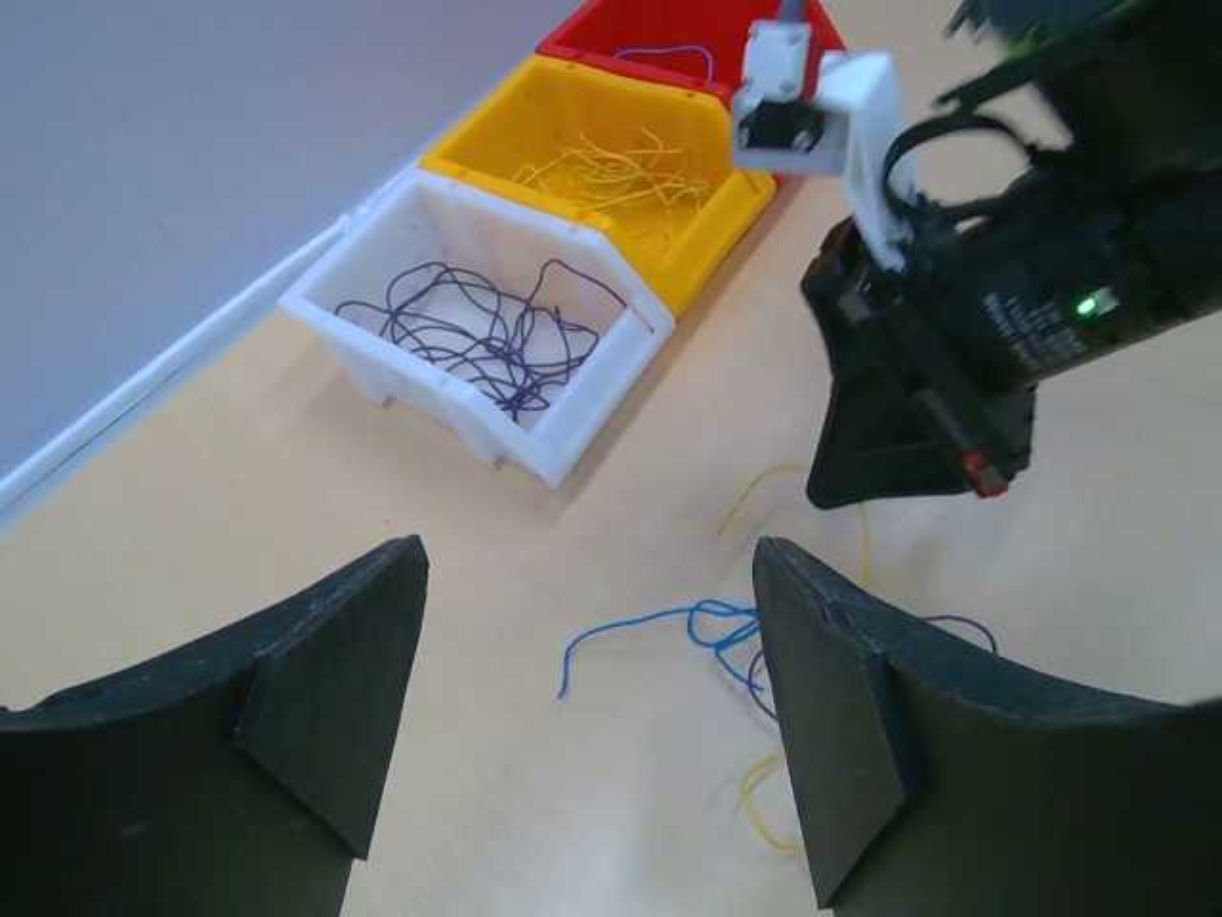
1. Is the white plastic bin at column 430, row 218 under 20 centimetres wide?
Yes
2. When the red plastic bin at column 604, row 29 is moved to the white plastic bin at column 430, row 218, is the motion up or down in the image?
Down
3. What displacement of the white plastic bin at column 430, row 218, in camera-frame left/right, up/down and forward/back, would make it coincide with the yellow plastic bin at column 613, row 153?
11.3 centimetres to the right, 6.0 centimetres up, 4.8 centimetres forward
